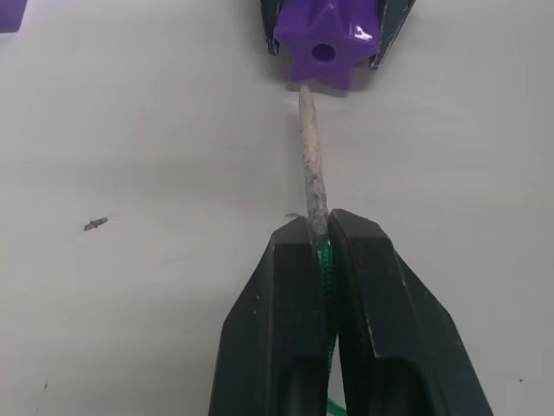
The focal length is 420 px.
Question: Looking at this photo, what's the depth of the spot at (310, 53)?
Answer: The spot at (310, 53) sits about 5.0 inches away.

Question: how far is the spot at (188, 71) from the spot at (354, 248) in real life
Answer: Roughly 3.9 inches in a straight line.

Question: how far the spot at (310, 53) from the spot at (530, 1)
Answer: About 3.6 inches, straight-line.

Question: Guess how far the spot at (221, 131) is from the lens.
Answer: It's 5.3 inches away.

Question: is the spot at (354, 248) further away than 2 inches from cam
Answer: Yes.

